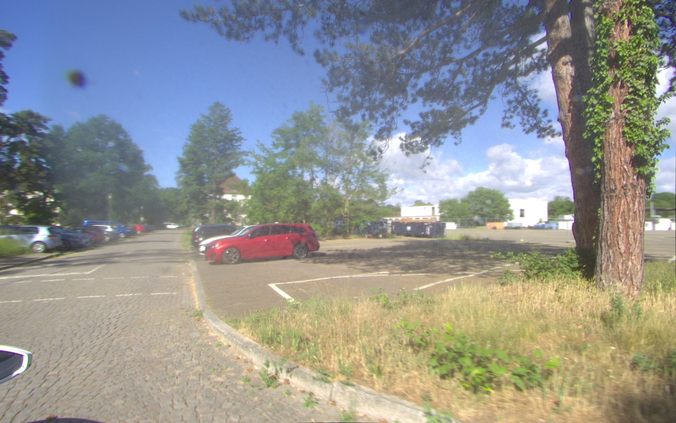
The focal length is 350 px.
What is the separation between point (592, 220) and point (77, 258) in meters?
18.5

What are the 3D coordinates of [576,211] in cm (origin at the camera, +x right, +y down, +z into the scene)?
(510, -13, 741)

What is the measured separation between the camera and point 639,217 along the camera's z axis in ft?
18.6

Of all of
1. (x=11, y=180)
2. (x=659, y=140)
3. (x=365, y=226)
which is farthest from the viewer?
(x=11, y=180)

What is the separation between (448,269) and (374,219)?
58.8 feet

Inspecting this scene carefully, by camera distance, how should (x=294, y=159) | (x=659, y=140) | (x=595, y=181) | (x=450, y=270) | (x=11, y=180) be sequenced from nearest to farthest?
(x=659, y=140), (x=595, y=181), (x=450, y=270), (x=294, y=159), (x=11, y=180)

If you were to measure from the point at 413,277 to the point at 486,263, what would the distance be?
3791 millimetres

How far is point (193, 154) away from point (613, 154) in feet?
277

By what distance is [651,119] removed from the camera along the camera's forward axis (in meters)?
5.56

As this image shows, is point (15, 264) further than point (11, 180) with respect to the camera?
No

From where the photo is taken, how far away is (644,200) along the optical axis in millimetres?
5624

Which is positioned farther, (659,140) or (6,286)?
(6,286)

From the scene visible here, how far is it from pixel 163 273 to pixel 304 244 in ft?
17.5

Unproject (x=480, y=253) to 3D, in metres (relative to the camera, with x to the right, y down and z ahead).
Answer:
(5.86, 1.42, 14.31)

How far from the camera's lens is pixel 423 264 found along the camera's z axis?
11.4 meters

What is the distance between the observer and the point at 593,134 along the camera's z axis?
19.5 feet

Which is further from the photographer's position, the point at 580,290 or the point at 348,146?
the point at 348,146

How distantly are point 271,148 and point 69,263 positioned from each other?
17.0 m

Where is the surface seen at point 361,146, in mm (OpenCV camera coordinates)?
(1911, -5639, 28470)

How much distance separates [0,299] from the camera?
22.1 feet

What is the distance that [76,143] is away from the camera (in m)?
78.5

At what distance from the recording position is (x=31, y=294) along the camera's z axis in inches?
283

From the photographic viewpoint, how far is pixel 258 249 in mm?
13366
